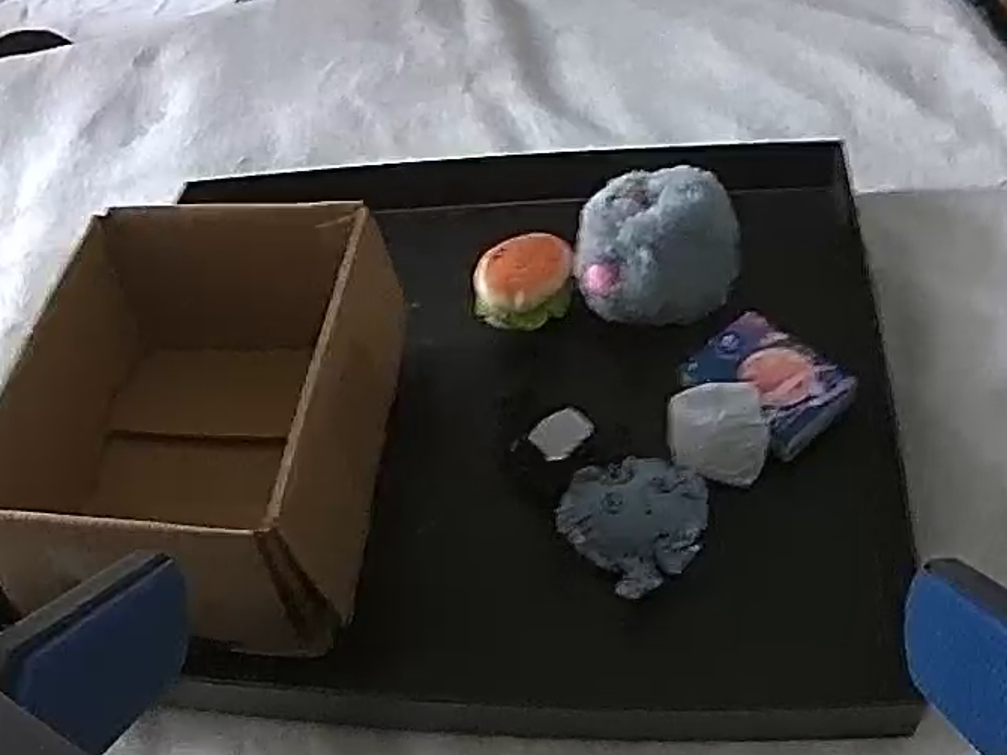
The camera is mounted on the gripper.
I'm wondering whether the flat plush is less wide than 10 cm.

Yes

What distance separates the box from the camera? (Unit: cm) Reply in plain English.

The photo places the box at a depth of 51.3 cm.

